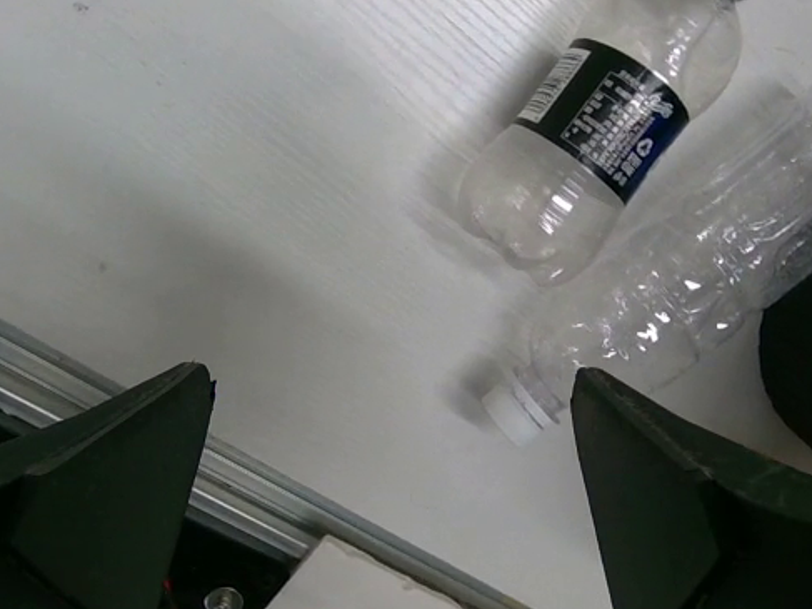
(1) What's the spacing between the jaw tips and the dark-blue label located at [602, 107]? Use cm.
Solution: It's 14.7 cm.
